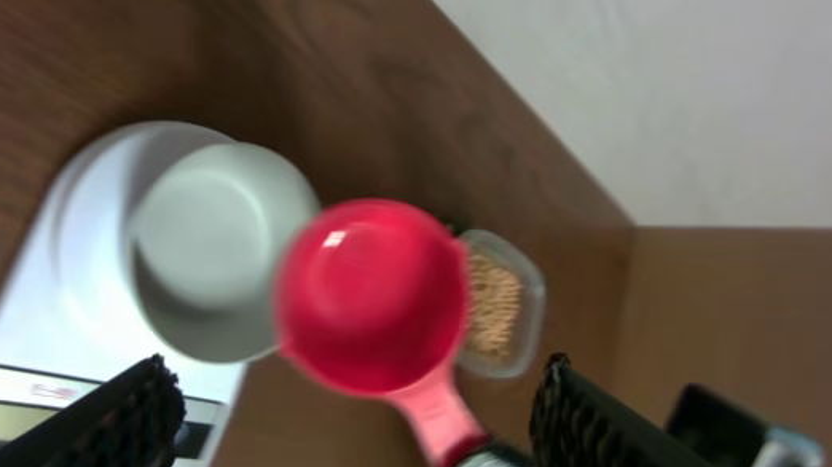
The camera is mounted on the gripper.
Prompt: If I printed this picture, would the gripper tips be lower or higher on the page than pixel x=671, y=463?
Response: Higher.

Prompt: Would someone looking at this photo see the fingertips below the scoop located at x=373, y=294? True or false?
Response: True.

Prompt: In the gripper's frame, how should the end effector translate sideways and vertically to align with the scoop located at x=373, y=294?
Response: Right: 0.5 centimeters, then down: 3.2 centimeters.

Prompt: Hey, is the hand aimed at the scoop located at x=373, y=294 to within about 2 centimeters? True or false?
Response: False.

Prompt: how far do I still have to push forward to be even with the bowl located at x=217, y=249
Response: 20.4 centimeters.

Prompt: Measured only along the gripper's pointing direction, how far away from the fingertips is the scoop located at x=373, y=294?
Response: 7.7 centimeters.

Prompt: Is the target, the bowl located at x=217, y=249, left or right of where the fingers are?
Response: Left.

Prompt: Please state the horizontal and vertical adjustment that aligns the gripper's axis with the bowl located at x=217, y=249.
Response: Left: 8.8 centimeters, then down: 8.9 centimeters.

